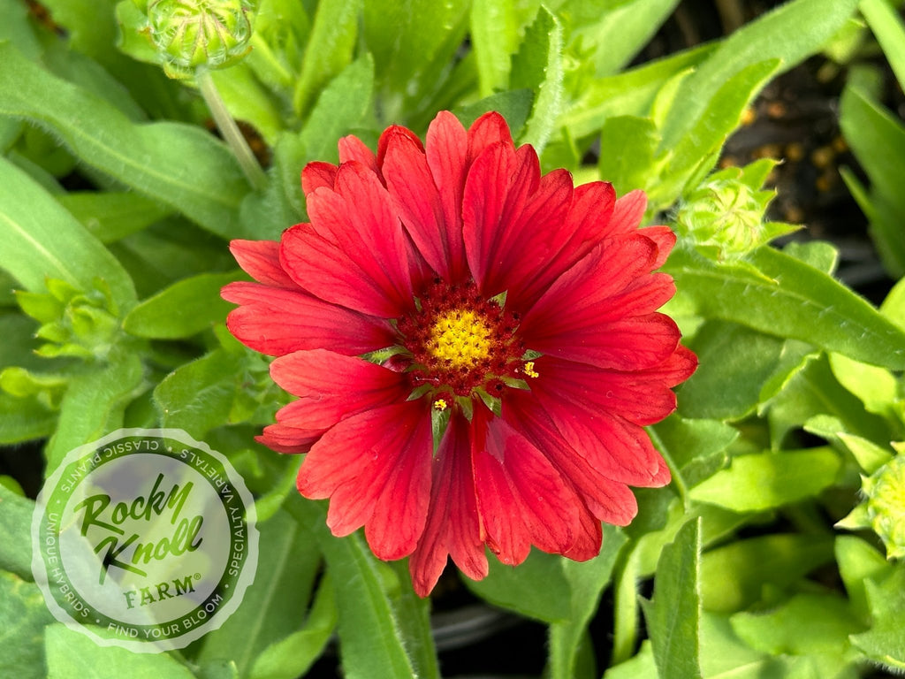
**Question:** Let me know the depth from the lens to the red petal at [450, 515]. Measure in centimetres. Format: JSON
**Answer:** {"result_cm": 22.7}

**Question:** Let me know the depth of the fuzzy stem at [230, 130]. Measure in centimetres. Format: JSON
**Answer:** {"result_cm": 26.5}

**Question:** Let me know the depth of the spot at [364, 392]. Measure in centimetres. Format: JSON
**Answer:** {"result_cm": 22.9}

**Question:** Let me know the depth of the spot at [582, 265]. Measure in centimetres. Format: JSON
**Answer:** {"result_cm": 22.7}

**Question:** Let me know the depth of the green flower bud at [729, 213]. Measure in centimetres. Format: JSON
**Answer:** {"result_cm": 25.2}

